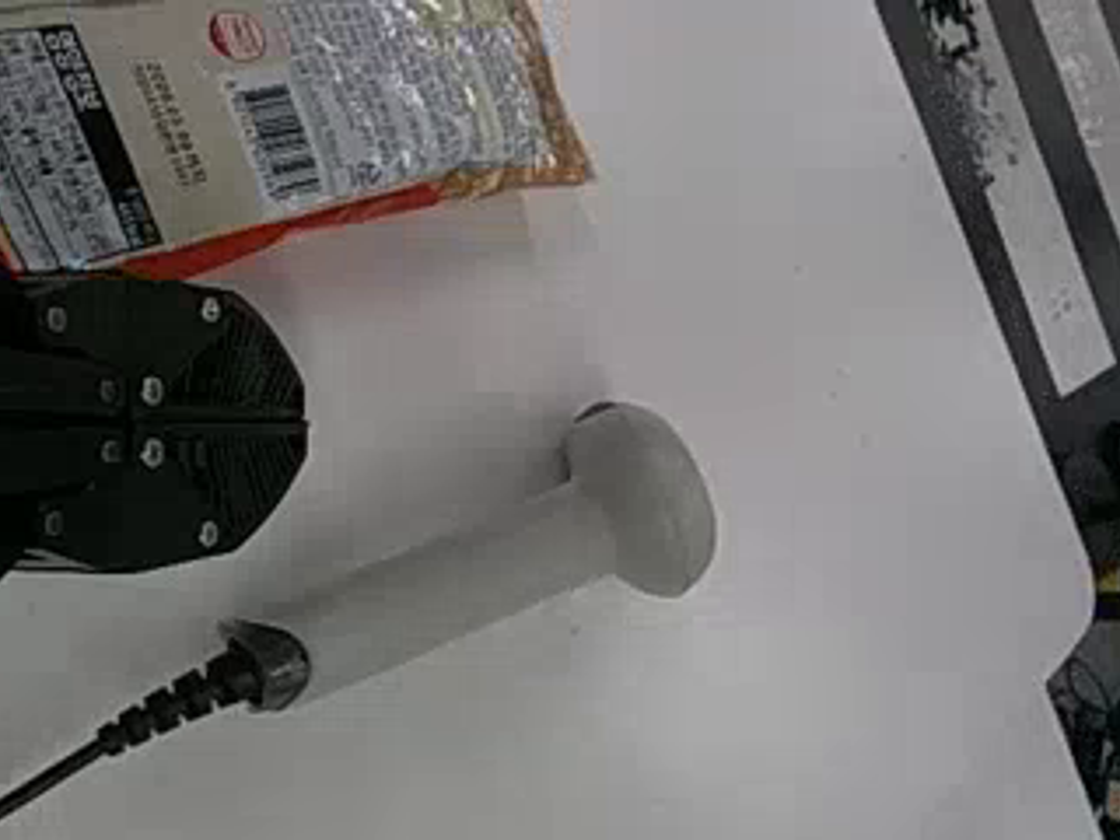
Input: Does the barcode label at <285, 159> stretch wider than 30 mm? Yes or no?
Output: no
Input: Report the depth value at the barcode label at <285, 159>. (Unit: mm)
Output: 225 mm
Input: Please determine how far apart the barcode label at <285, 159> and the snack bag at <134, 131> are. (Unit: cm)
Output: 4.0 cm
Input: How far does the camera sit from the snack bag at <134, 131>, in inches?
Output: 8.1 in
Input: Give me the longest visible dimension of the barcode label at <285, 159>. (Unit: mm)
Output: 35 mm
